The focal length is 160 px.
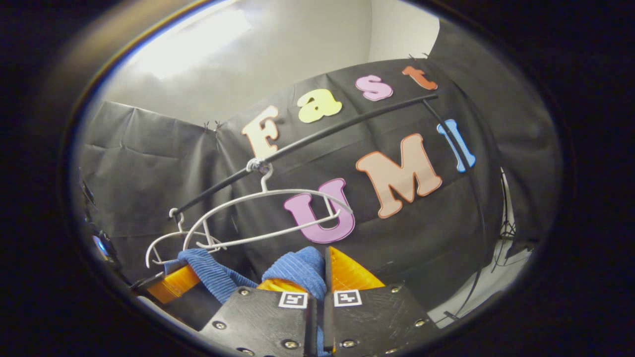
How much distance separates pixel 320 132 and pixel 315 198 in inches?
16.62

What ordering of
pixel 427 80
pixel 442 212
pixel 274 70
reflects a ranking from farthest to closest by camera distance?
pixel 274 70, pixel 427 80, pixel 442 212

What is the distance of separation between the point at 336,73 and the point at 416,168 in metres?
0.821

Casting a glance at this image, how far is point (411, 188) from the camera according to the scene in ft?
1.963

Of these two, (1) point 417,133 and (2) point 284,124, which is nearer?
(1) point 417,133

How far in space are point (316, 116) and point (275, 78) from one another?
0.735 m

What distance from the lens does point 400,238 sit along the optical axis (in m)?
0.590

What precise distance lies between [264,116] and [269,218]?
2.063 feet

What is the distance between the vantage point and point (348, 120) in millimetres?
329

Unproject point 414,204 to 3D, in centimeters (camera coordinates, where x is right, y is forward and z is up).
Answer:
(41.6, 59.5, -10.7)

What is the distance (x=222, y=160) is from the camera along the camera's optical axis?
2.593ft

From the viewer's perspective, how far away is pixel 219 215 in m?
0.631

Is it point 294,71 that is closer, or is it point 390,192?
point 390,192

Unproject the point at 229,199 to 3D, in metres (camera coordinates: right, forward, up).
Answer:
(-0.422, 0.668, -0.090)

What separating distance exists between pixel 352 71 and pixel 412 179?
0.835m

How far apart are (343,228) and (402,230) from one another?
0.262 meters

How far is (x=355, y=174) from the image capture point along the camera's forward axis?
0.653 metres

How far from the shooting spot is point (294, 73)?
98.9cm

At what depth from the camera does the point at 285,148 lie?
1.078 feet

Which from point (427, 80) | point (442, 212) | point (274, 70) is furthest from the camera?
point (274, 70)

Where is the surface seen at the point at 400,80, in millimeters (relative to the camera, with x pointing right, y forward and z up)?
(499, 684, 709)

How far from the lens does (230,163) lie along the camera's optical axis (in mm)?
798

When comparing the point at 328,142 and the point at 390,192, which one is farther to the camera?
the point at 328,142
